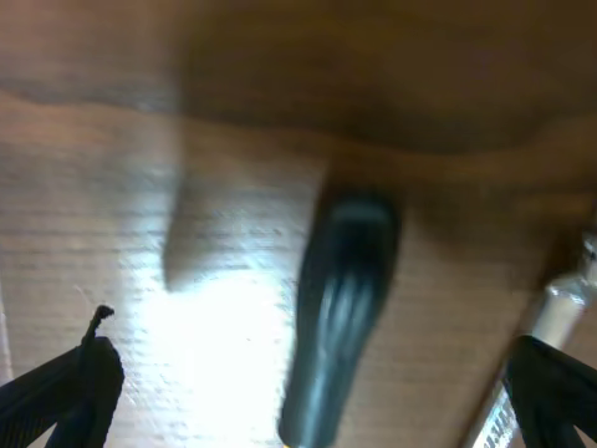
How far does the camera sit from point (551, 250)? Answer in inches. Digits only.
4.3
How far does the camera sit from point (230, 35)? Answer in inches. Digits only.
3.7
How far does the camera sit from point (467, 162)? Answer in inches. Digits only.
4.1
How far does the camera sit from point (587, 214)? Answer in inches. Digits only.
4.2
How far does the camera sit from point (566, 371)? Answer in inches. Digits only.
3.0
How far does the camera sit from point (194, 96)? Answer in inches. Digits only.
3.9
